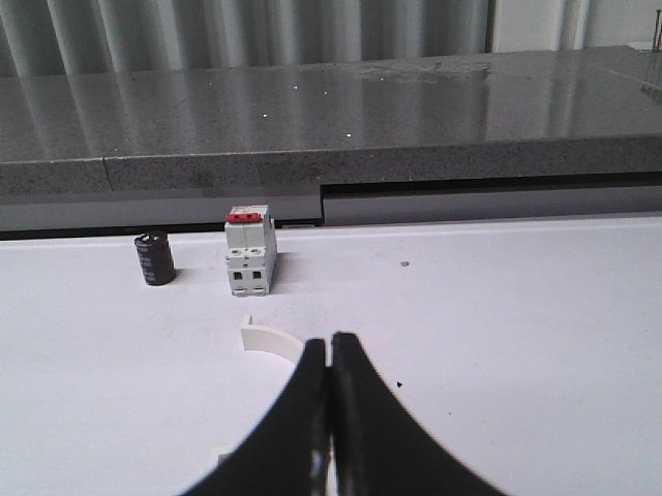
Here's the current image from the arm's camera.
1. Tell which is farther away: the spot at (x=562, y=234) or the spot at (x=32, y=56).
The spot at (x=32, y=56).
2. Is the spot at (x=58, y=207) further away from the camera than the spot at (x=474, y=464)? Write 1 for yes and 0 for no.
1
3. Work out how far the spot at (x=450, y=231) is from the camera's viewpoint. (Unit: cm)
Roughly 56.3 cm.
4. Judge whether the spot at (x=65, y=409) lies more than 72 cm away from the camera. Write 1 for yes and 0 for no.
0
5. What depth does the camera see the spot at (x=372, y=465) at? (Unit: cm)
Roughly 6.7 cm.
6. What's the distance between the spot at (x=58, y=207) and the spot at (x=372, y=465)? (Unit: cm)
Roughly 62.2 cm.
